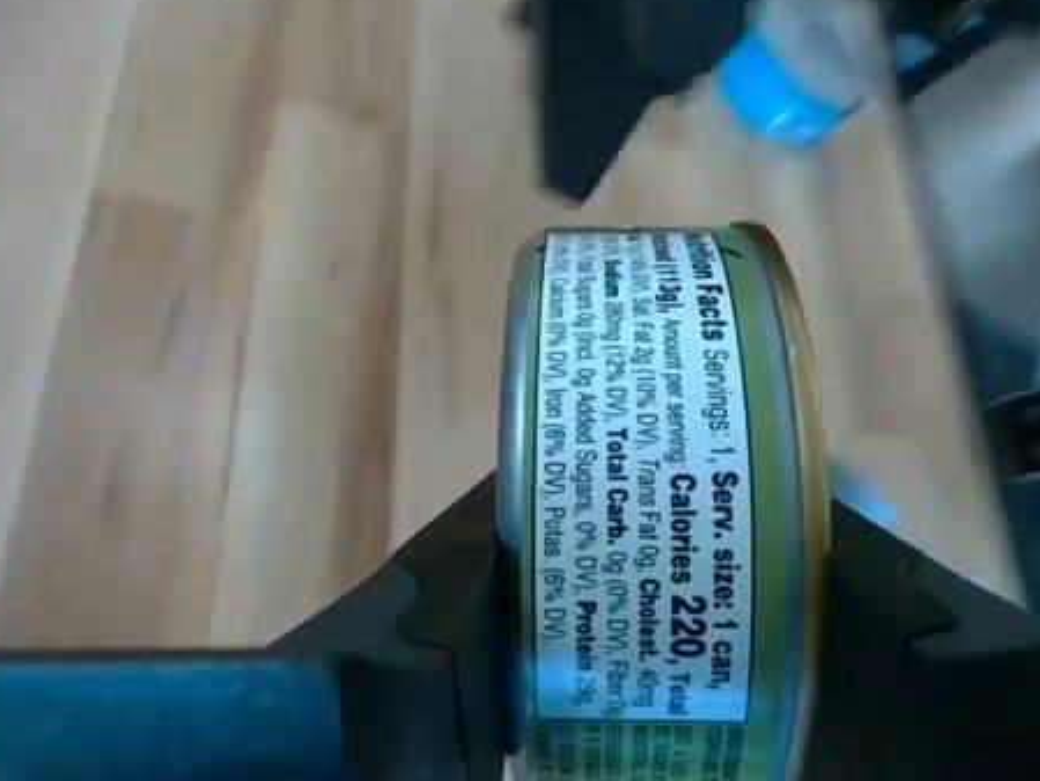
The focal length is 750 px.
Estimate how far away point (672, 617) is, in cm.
7.5
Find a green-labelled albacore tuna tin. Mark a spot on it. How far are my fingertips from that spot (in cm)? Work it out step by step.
Where the fingertips would meet: at (637, 502), depth: about 11.0 cm
Green-labelled albacore tuna tin: at (663, 460), depth: about 7.8 cm
Ahead = object depth - fingertip depth = 7.8 - 11.0 = -3.2 cm
Right of the fingertips: about 0.0 cm
Down from the fingertips: about -1.0 cm
Straight-line distance = sqrt(ahead^2 + right^2 + down^2) = sqrt((-3.2)^2 + 0.0^2 + (-1.0)^2) = 3.4 cm
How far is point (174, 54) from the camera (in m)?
0.222
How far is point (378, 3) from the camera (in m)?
0.274
